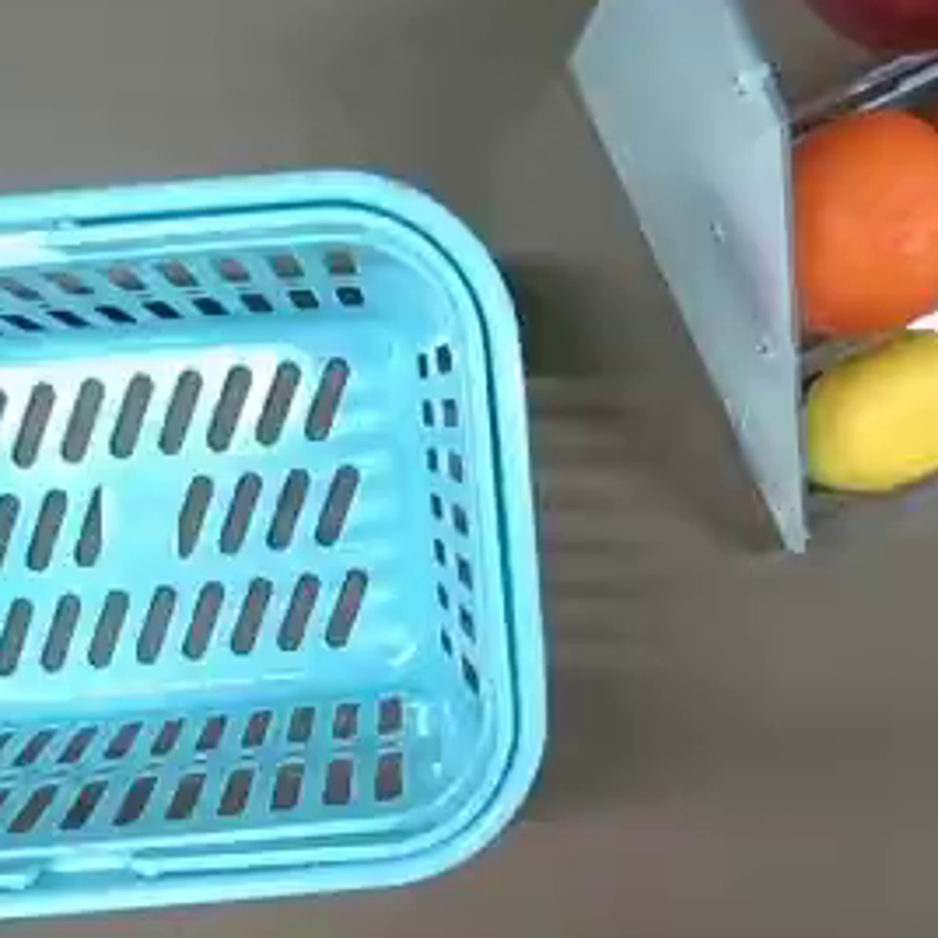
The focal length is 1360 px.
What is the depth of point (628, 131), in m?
0.551
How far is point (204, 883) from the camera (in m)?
0.455
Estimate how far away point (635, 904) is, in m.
0.651
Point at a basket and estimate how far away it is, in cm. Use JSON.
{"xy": [26, 222], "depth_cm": 42.1}
